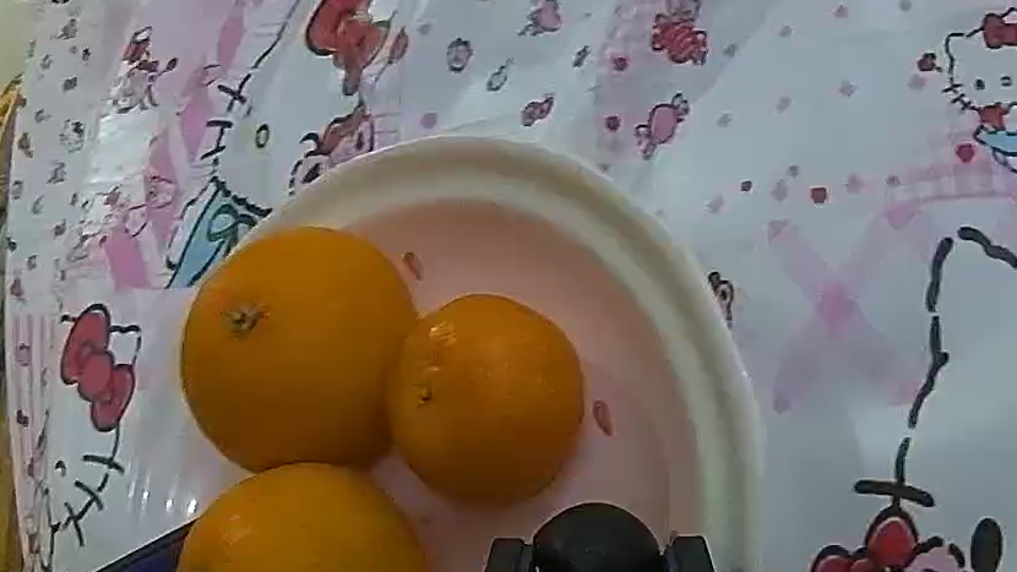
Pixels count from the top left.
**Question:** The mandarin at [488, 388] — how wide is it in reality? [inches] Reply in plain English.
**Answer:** From the image, the width of the mandarin at [488, 388] is estimated at 1.6 in.

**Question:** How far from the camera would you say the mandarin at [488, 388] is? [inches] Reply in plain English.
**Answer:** From the lens, the mandarin at [488, 388] is about 5.9 in away.

